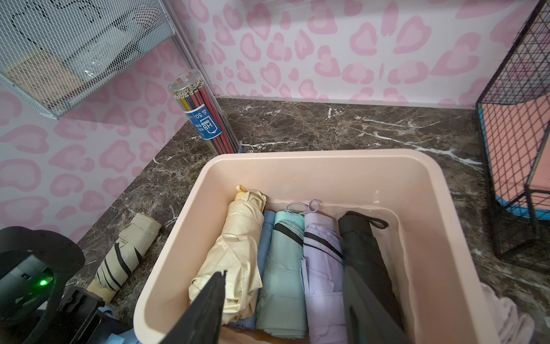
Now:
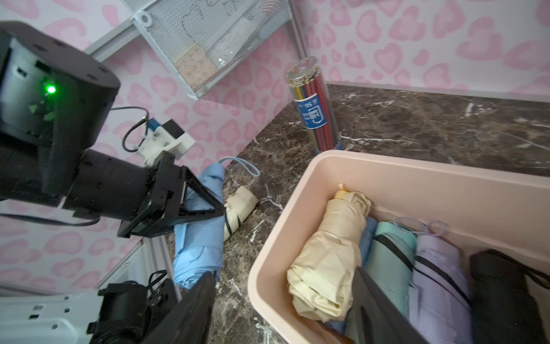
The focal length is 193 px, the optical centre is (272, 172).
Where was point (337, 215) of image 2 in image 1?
[235, 215]
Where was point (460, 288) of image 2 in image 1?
[334, 248]
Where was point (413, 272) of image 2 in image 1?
[303, 247]
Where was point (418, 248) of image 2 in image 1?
[305, 225]
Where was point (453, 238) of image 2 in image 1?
[327, 210]
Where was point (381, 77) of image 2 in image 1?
[269, 91]
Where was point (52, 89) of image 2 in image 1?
moved
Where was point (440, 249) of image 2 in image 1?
[318, 221]
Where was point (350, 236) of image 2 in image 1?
[248, 231]
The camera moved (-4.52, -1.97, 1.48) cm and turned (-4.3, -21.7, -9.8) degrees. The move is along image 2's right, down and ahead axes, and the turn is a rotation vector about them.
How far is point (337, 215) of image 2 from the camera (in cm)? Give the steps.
Match in image 1: (235, 215)
Lens distortion: small
Corrected for the turn = (235, 215) rotated by (4.3, 21.7, 9.8) degrees = (303, 199)
Parallax in x = 303 − 337 = -34 px
Pixels from centre = 303 − 272 = 31 px
Depth = (focal length × move right − pixels from centre × move ahead) ÷ parallax = (193 × (-4.52) − 31 × 1.48) ÷ (-34) = (-872.36 − 45.88) ÷ (-34) = -918.24 ÷ (-34) = 27.0 cm
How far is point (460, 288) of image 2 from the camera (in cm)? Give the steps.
Match in image 1: (334, 248)
Lens distortion: small, but non-square pixels can throw off triangulation
Depth ≈ 21.6 cm
